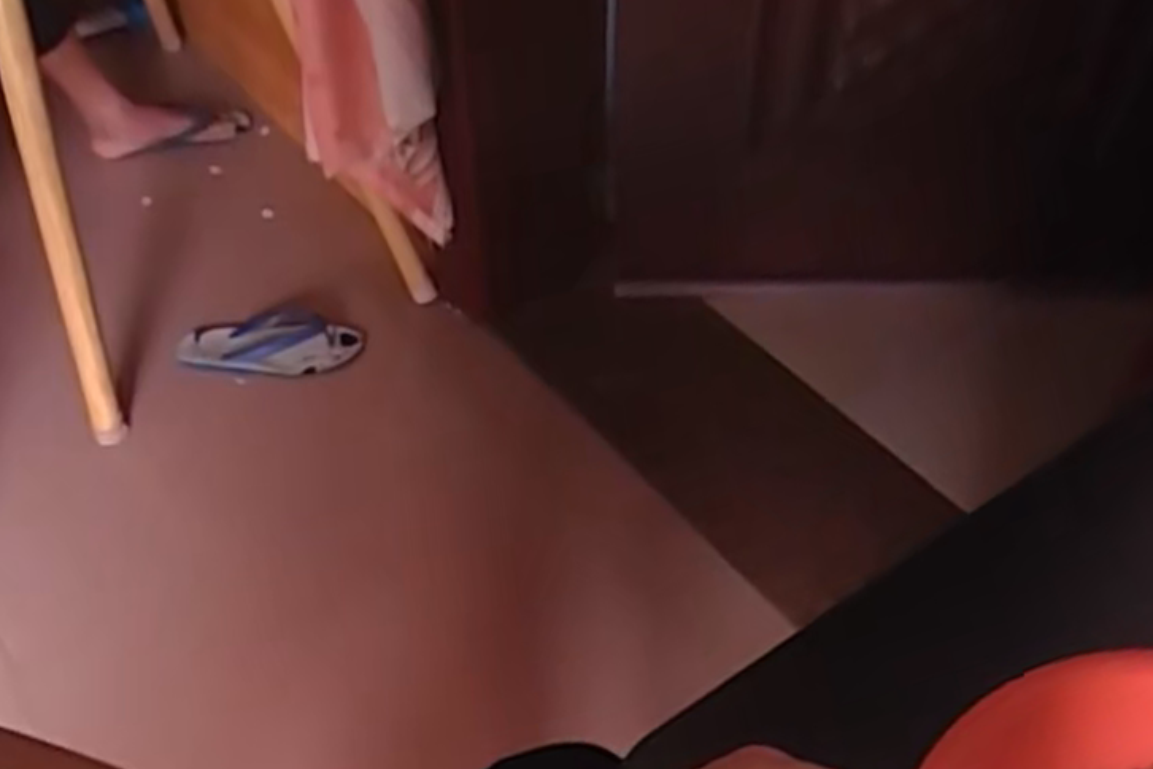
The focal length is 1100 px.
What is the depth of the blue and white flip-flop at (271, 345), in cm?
153.2
